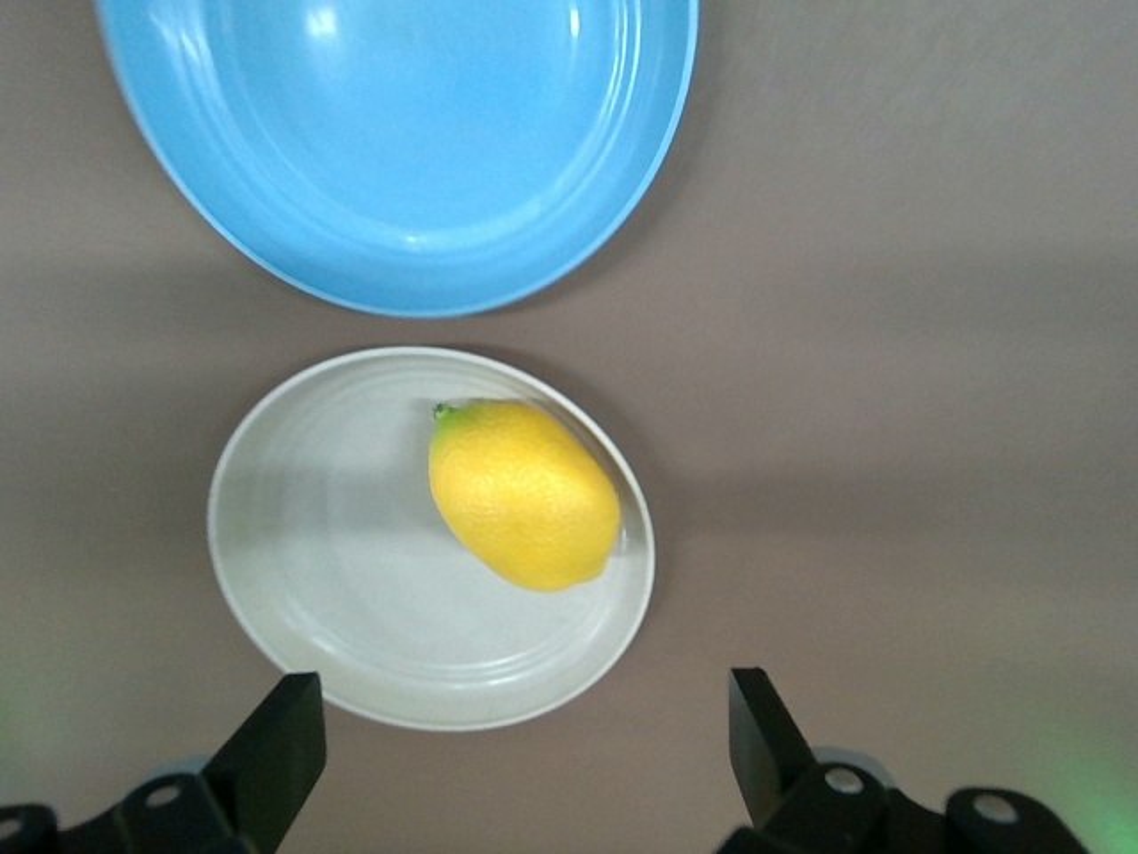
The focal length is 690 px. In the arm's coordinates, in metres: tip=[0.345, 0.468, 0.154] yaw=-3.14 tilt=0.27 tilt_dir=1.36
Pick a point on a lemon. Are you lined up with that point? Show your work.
Lemon: at (525, 495)
Going straight down, the gripper lands at: (557, 485)
Gap right in the picture ≈ -0.012 m
Gap up in the picture ≈ -0.003 m
Picture right, in the arm's axes = (cos(yaw), sin(yaw)) = (cos(-3.14), sin(-3.14)) = (-1.000, -0.002)
Picture up, in the arm's axes = (-sin(yaw), cos(yaw)) = (0.002, -1.000)
Move = gap right × picture right + gap up × picture up = -0.012 × (-1.000, -0.002) + (-0.003) × (0.002, -1.000) = (0.012, 0.003) m
Target = tip + move = (0.345, 0.468) + (0.012, 0.003) = (0.357, 0.471) m
Distance to move = √(0.012² + 0.003²) = 0.012 m
Lined up (within 0.02 m)? 0.012 < 0.02, so yes
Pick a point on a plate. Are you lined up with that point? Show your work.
Plate: at (338, 572)
Going straight down, the gripper lands at: (557, 485)
Gap right in the picture ≈ -0.110 m
Gap up in the picture ≈ -0.070 m
Picture right, in the arm's axes = (cos(yaw), sin(yaw)) = (cos(-3.14), sin(-3.14)) = (-1.000, -0.002)
Picture up, in the arm's axes = (-sin(yaw), cos(yaw)) = (0.002, -1.000)
Move = gap right × picture right + gap up × picture up = -0.110 × (-1.000, -0.002) + (-0.070) × (0.002, -1.000) = (0.110, 0.070) m
Target = tip + move = (0.345, 0.468) + (0.110, 0.070) = (0.455, 0.538) m
Distance to move = √(0.110² + 0.070²) = 0.130 m
Lined up (within 0.02 m)? 0.130 ≥ 0.02, so no
